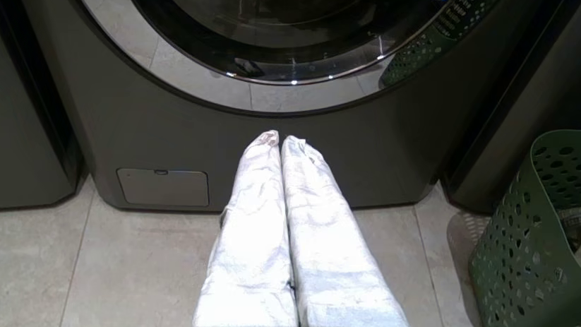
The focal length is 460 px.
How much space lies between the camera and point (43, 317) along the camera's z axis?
0.781 m

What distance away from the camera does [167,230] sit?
0.918m

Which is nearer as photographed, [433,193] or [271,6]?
[271,6]

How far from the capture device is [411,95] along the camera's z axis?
72.9cm

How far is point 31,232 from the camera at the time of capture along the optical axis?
34.49 inches

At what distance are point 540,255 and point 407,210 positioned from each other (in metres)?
0.356

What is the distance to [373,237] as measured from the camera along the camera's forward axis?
951 mm

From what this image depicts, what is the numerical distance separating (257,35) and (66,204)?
579 mm

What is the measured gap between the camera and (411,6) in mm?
615

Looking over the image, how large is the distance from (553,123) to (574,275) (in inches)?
11.79

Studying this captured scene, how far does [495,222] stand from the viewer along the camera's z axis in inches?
31.50

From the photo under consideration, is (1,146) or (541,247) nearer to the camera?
(541,247)

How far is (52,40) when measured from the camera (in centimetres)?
59.3

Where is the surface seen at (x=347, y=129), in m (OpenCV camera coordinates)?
(0.089, -0.055, 0.769)

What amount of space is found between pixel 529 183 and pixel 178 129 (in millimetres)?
518

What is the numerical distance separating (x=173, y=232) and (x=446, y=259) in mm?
540

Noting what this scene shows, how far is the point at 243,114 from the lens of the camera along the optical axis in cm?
71.0

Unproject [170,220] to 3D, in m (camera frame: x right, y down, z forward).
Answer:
(-0.248, 0.115, 0.932)

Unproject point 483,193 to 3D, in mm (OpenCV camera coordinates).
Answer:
(377, 59, 963)

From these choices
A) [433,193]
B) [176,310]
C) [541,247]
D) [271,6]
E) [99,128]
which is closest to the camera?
[271,6]

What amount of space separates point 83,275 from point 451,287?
2.277 ft

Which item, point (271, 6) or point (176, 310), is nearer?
point (271, 6)

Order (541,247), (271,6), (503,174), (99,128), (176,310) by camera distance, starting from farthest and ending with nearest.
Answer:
(503,174), (176,310), (99,128), (541,247), (271,6)
